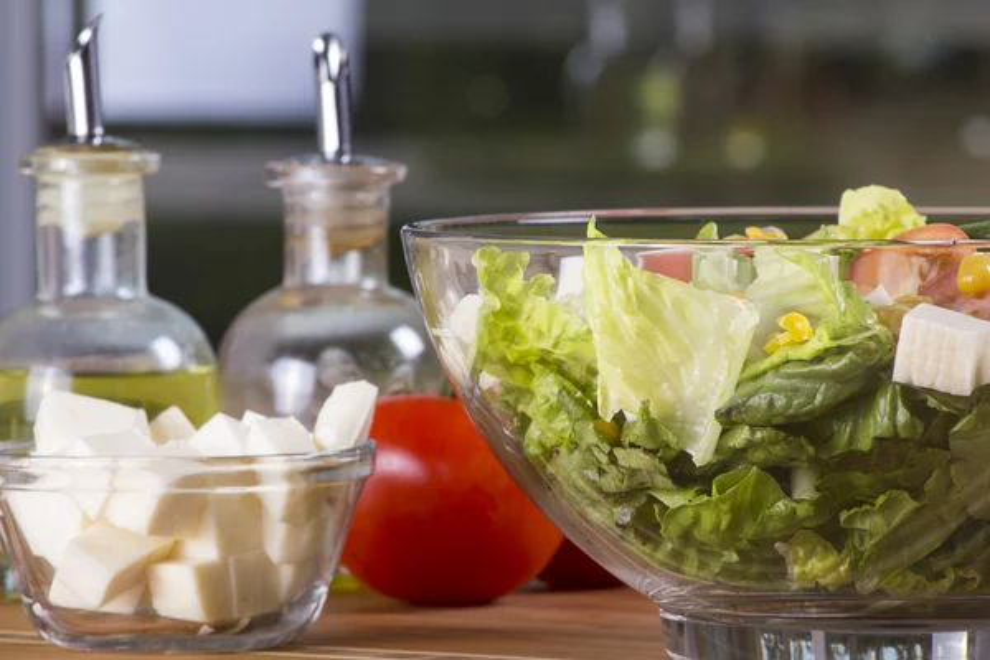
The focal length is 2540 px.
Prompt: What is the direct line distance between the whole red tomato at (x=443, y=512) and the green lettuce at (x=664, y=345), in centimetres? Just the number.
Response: 21.2

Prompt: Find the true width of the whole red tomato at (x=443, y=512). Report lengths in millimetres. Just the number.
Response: 80

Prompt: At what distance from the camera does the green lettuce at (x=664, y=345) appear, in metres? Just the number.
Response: 0.703

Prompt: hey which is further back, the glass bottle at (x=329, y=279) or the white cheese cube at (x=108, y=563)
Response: glass bottle

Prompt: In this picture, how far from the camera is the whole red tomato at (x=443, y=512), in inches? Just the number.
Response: 35.3

